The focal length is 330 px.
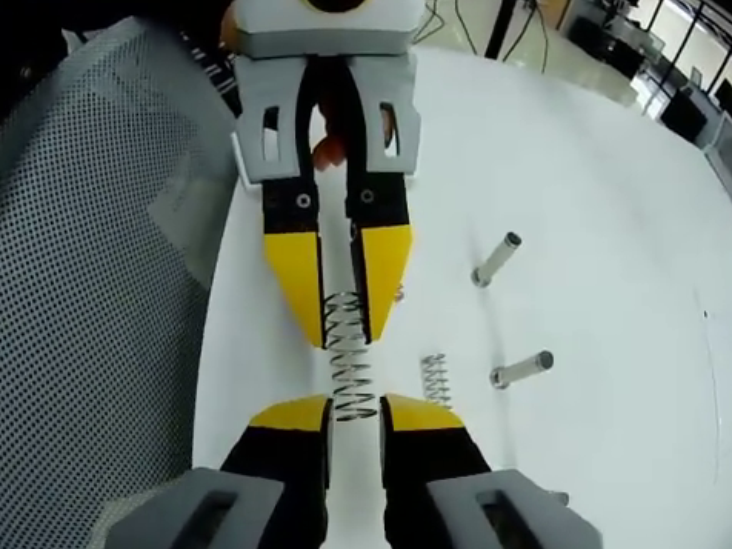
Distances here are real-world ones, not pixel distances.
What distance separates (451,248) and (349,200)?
0.148m

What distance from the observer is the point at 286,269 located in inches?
4.95

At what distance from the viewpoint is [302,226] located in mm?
124

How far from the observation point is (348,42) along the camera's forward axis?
108 millimetres

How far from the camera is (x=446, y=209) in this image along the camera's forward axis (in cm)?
27.8

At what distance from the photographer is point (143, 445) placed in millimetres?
163

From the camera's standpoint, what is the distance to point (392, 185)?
131 mm

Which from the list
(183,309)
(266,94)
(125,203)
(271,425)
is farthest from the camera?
(183,309)

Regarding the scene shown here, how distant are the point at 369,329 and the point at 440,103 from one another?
0.343 meters

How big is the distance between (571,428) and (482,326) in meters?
0.115

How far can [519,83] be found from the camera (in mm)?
429

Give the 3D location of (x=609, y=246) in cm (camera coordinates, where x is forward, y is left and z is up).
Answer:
(28.5, -27.0, 2.6)

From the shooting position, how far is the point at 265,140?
0.397ft

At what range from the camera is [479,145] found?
0.329m

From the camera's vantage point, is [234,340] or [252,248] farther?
[252,248]

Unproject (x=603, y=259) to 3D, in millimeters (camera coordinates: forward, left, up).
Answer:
(276, -250, 12)

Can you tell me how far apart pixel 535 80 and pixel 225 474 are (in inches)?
25.46

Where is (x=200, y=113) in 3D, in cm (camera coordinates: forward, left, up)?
(23.8, 14.7, 14.4)

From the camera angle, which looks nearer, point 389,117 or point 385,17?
point 385,17

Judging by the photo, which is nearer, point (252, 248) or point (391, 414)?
point (391, 414)

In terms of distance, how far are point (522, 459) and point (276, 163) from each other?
23.7 cm

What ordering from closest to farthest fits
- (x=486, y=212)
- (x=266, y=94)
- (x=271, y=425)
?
(x=271, y=425) → (x=266, y=94) → (x=486, y=212)

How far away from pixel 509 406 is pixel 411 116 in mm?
197
